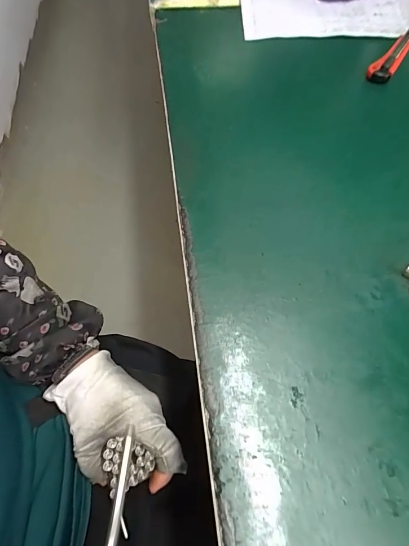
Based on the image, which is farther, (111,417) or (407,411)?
(111,417)

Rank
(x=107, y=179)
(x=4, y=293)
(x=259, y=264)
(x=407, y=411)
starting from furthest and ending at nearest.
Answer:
(x=107, y=179), (x=259, y=264), (x=4, y=293), (x=407, y=411)

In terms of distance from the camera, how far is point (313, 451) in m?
0.174

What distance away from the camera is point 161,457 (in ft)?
0.878

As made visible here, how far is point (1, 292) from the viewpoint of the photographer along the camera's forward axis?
273 millimetres

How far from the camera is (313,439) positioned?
0.176 metres

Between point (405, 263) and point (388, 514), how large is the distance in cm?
15.2

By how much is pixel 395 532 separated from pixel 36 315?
0.277m

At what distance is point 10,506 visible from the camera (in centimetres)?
22.8

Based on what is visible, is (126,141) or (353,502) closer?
(353,502)

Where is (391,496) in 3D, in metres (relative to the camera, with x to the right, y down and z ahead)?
(0.093, 0.111, 0.163)

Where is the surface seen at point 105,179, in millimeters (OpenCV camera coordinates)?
(-575, -540, 1928)

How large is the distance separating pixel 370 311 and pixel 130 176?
206.5 centimetres

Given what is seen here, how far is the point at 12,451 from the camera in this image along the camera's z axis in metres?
0.238

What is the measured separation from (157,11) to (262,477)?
0.565m

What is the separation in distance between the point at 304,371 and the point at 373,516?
73mm

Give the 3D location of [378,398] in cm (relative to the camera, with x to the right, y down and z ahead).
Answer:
(9.9, 7.2, 18.7)

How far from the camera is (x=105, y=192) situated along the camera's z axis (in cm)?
188.6

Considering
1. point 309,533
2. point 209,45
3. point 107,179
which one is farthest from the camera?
point 107,179

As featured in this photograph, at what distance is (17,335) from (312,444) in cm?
23.6

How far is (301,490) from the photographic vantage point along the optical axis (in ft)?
0.539

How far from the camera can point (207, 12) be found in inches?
18.72

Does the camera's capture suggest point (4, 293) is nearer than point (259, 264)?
Yes
